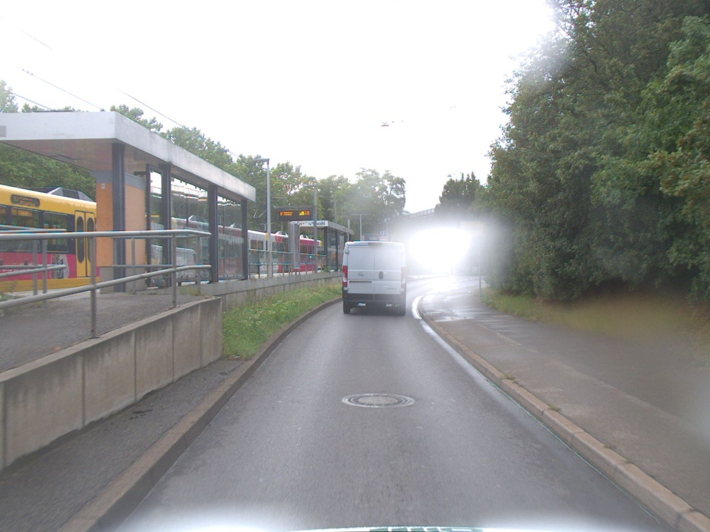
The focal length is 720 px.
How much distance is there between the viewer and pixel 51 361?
213 inches

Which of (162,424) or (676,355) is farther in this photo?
(676,355)

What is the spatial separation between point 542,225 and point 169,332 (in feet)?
44.0

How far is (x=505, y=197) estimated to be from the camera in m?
21.3

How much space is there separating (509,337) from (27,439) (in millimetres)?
10269

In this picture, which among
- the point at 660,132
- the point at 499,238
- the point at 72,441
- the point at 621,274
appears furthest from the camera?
the point at 499,238

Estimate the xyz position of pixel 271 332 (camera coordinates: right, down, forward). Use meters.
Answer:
(-1.61, 1.23, 13.99)

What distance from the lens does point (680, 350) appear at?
9.86 m

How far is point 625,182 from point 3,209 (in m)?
15.1

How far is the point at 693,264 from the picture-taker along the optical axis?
11.8 m

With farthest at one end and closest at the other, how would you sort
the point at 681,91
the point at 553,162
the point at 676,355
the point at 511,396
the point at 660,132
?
the point at 553,162
the point at 660,132
the point at 681,91
the point at 676,355
the point at 511,396

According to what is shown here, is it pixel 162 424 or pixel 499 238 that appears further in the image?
pixel 499 238

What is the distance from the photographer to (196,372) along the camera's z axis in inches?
361

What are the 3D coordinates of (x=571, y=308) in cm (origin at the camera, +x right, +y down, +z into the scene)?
(579, 110, 1894)

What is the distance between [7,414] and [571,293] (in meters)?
16.1

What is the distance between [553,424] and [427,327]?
11.4 metres

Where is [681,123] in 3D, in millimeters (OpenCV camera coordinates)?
(5603, -2336, 12039)

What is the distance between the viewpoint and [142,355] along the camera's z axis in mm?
7218

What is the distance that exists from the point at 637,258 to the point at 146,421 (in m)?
11.5

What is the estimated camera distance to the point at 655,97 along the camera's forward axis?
12.1 meters

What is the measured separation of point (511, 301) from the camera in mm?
23301

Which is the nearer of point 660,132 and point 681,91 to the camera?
point 681,91

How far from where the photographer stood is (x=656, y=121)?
11960mm
